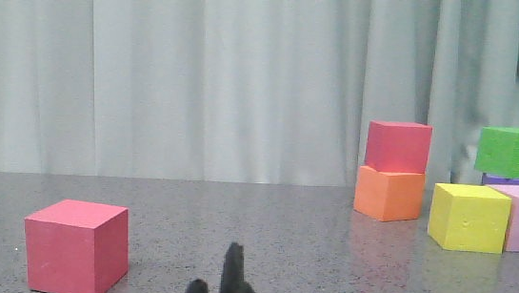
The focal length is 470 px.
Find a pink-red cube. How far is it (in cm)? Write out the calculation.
Pixel: (78, 248)
Edges: (27, 250), (128, 250)
Span in pixels = 128 - 27 = 101 px
Real span ≈ 8.1 cm
Depth = focal length × real span / span in pixels = 470 × 8.1 / 101 = 37.7 cm
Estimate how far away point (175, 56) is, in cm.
74.3
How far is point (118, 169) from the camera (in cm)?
79.3
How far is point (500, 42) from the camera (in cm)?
73.4
